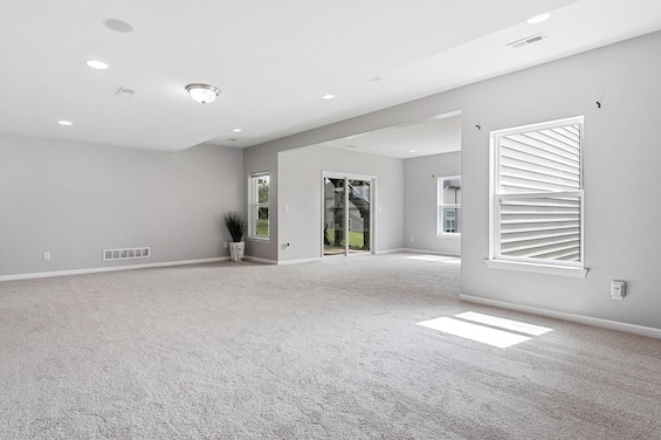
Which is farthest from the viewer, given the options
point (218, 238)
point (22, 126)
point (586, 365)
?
point (218, 238)

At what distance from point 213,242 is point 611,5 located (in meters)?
7.36

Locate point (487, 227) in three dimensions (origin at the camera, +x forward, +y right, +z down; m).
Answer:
(4.47, 1.74, 0.08)

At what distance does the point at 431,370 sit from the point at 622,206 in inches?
92.2

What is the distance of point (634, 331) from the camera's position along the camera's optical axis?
345 centimetres

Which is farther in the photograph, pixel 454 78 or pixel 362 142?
pixel 362 142

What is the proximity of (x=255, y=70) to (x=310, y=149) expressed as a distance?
5063 millimetres

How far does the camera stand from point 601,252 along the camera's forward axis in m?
3.65

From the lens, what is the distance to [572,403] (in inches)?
87.7

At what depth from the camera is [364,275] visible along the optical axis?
21.5 feet

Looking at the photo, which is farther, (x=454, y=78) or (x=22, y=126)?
(x=22, y=126)

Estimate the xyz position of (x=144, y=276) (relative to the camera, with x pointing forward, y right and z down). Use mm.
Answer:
(6301, -2992, 910)

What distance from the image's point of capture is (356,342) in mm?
3221

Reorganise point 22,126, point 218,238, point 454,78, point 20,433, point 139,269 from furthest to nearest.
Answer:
point 218,238, point 139,269, point 22,126, point 454,78, point 20,433

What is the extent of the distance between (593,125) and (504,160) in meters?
0.93

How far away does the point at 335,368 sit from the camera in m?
2.69

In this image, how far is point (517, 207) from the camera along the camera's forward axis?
14.5ft

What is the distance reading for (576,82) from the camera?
12.4 feet

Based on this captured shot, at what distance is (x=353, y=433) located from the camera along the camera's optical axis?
6.24 feet

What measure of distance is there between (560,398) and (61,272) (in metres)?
7.12

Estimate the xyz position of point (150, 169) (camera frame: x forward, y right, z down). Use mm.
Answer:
(7407, -3422, -967)

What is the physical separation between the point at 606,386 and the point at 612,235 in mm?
1664
